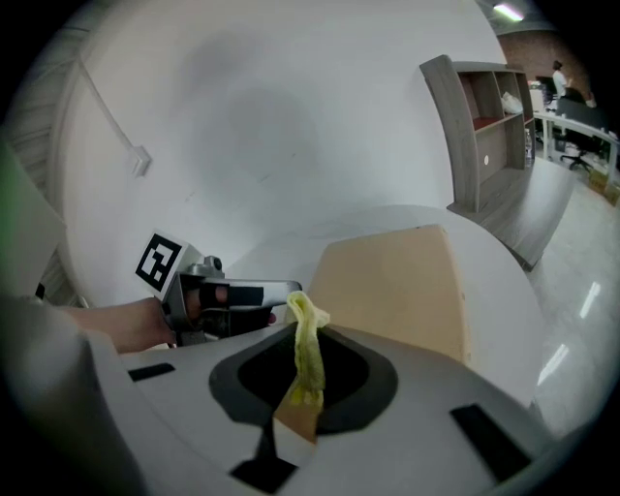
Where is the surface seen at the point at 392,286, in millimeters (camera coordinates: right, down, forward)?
(79, 34, 127)

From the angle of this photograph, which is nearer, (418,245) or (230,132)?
(418,245)

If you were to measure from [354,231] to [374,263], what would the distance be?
0.477 feet

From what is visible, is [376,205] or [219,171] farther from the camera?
[376,205]

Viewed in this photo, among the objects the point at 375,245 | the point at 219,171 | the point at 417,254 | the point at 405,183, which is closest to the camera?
the point at 417,254

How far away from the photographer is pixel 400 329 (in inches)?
3.88

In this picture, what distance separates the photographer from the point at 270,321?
7.38 inches

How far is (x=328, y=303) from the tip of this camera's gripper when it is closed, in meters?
0.06

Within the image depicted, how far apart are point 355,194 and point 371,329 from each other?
1.536 ft

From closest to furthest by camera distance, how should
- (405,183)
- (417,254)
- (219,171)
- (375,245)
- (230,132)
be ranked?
(417,254) → (375,245) → (230,132) → (219,171) → (405,183)

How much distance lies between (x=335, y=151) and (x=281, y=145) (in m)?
0.17

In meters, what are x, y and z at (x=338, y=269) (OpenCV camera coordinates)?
(0.036, 0.024, 0.181)

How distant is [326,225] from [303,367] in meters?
0.32

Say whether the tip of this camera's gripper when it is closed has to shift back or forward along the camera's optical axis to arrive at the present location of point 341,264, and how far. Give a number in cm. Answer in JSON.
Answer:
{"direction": "forward", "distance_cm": 7.7}

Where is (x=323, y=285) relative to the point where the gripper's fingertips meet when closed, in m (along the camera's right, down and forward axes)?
(0.023, -0.010, 0.071)

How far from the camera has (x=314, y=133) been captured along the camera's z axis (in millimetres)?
365

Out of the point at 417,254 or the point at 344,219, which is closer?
the point at 417,254

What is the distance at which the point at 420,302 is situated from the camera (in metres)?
0.10

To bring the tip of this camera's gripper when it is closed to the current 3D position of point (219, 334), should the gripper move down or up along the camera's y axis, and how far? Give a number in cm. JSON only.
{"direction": "down", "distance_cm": 4.5}

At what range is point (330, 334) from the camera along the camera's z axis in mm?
84

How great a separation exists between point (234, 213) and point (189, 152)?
263mm

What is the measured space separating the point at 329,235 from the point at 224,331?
268mm

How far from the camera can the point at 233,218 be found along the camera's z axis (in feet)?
1.60

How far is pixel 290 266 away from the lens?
1.098 feet

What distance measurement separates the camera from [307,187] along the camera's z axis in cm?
45.7

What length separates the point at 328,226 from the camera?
14.12 inches

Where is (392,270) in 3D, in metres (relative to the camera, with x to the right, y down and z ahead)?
(0.085, 0.021, 0.137)
